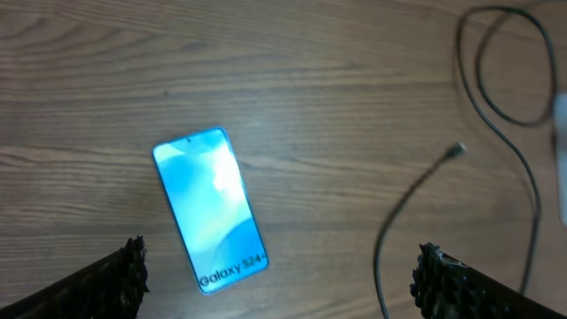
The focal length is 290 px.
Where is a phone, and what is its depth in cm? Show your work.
Pixel: (196, 160)
Endpoints: (187, 137), (236, 281)
Size in pixels = √((236 − 187)² + (281 − 137)²) = 152 px
Real size ≈ 15.5 cm
Distance from the camera = focal length × real size ÷ size in pixels = 290 × 15.5 ÷ 152 = 29.6 cm
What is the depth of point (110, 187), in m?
0.274
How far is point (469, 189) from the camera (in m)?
0.400
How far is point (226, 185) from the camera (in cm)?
29.7
